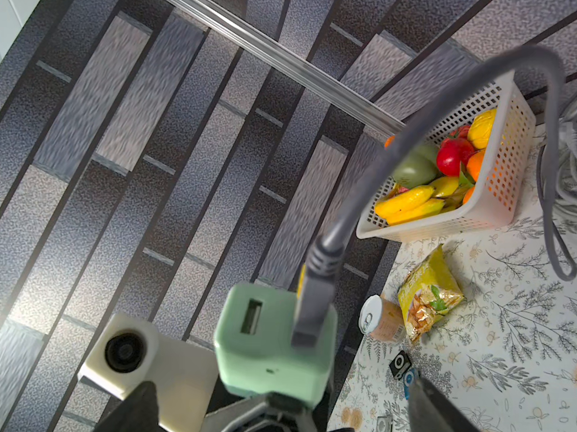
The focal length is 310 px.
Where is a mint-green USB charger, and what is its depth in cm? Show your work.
Location: (261, 365)
Opposite edges: (214, 334), (333, 354)
Apparent span = √((333 - 214)² + (354 - 334)²) = 121 px
Physical span ≈ 4.0 cm
Distance = focal length · physical span / apparent span = 310 · 4.0 / 121 = 10.2 cm
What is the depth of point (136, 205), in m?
0.695
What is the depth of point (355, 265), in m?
0.782
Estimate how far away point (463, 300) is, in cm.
50.2
